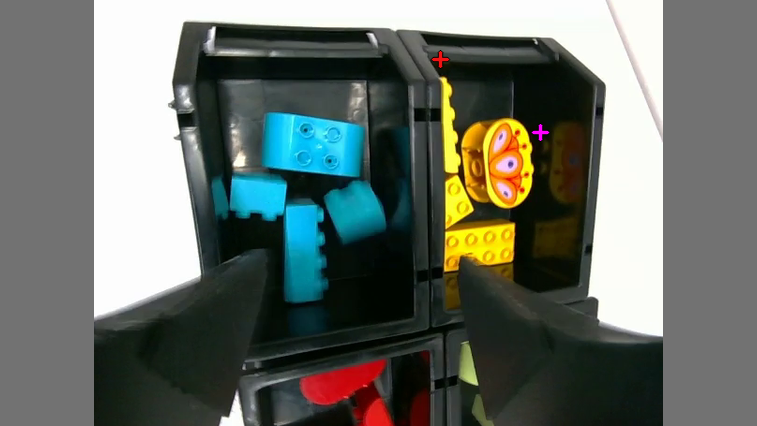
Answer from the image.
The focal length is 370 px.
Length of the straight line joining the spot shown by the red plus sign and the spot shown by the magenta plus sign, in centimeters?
9.8 centimeters
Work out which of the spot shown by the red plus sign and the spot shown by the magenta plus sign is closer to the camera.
The spot shown by the red plus sign
